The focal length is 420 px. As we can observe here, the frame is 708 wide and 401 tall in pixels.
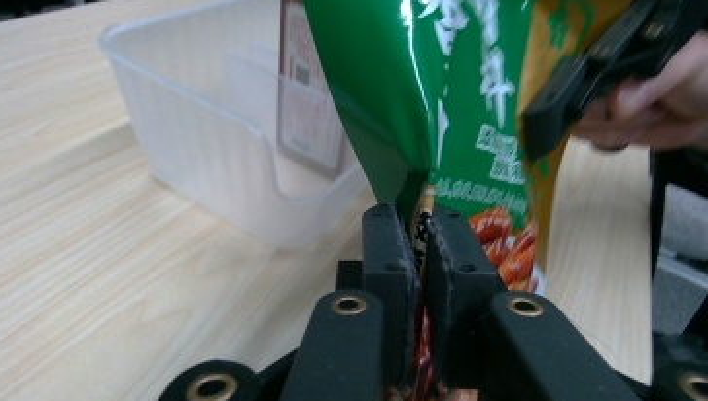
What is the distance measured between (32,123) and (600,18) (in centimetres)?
36.0

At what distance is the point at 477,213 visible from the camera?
137mm

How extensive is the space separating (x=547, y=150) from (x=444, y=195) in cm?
6.0

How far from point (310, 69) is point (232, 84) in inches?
3.56

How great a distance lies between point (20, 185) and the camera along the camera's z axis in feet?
0.873

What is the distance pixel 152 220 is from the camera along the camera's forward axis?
261 mm

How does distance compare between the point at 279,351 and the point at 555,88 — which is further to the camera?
the point at 279,351

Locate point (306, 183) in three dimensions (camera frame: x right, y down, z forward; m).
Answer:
(-0.034, -0.012, 0.305)

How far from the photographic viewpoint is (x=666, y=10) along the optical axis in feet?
0.536

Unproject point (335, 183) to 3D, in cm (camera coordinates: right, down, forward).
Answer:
(-1.0, -0.9, 23.9)

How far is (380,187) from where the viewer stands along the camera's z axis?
12.8 centimetres

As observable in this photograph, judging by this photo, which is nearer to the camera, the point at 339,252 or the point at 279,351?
the point at 279,351

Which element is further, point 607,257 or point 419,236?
point 607,257

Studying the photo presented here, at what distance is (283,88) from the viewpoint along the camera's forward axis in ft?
0.952

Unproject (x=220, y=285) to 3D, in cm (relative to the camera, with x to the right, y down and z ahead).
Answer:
(-7.3, 4.7, 23.5)

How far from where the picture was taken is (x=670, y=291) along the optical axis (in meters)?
1.224

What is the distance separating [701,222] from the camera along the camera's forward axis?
1508 millimetres

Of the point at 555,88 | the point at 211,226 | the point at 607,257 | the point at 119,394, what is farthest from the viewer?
the point at 607,257

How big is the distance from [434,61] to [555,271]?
0.218m

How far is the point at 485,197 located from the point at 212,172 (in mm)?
157

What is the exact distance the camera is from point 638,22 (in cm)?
16.5

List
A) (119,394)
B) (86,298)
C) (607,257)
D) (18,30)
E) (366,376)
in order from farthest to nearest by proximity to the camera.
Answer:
1. (18,30)
2. (607,257)
3. (86,298)
4. (119,394)
5. (366,376)
